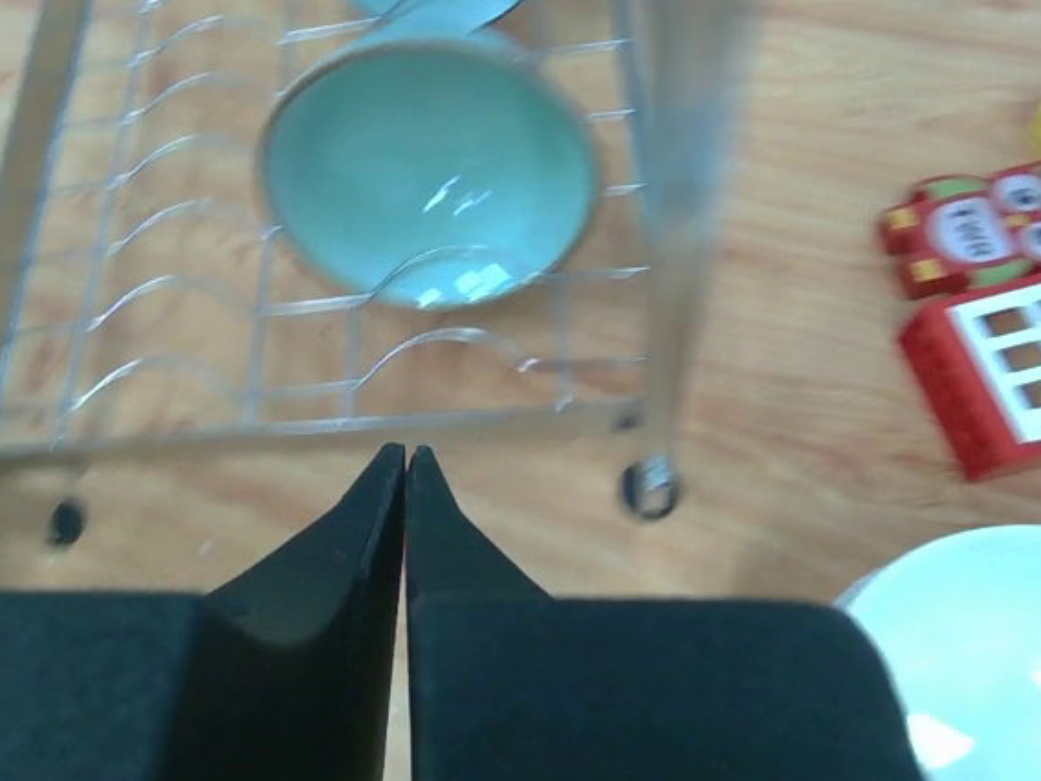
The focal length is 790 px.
Which way should someone move the owl toy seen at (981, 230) so it appears centred left-to-right in the photo, with the camera unchanged?
Answer: Left
Is the width of the bowl seen at (426, 153) smaller than 9 cm?
Answer: No
If the owl toy stays put, which way does the bowl seen at (426, 153) go to reach it, right or left?
Answer: Right
